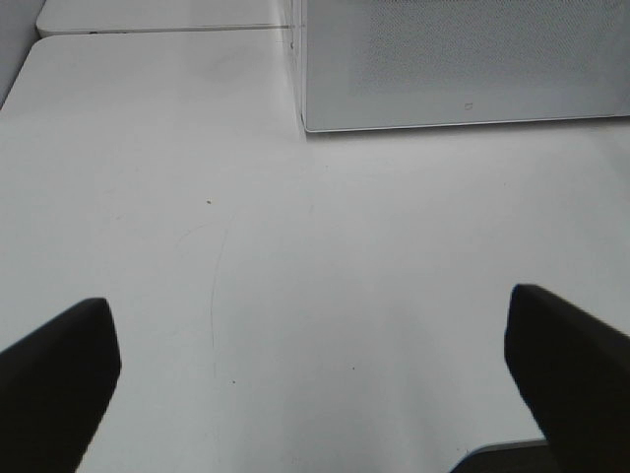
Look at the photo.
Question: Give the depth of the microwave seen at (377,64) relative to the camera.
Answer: I'd estimate 47.2 centimetres.

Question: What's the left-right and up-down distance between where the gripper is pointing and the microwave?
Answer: 6.8 centimetres to the right and 4.1 centimetres up, roughly.

